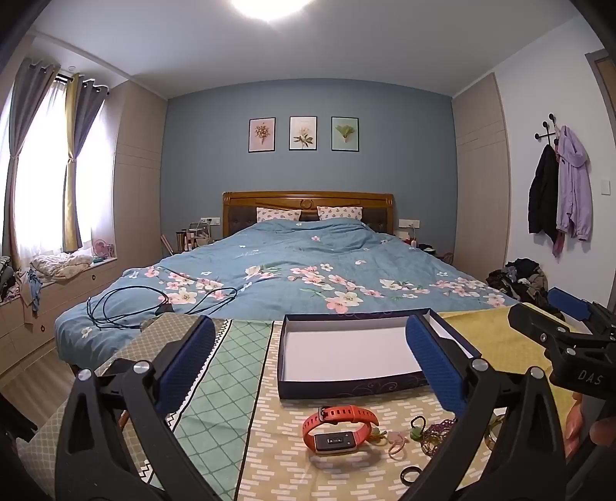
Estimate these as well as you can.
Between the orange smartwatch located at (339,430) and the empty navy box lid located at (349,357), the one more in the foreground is the orange smartwatch.
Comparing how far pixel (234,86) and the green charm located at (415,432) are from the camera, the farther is pixel (234,86).
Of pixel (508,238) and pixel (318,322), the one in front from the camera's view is pixel (318,322).
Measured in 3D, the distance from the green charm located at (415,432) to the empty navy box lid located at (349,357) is 0.18 metres.
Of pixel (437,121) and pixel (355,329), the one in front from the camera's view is pixel (355,329).
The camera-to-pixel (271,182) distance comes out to 2.46 metres.
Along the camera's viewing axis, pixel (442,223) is 2.49 metres out.
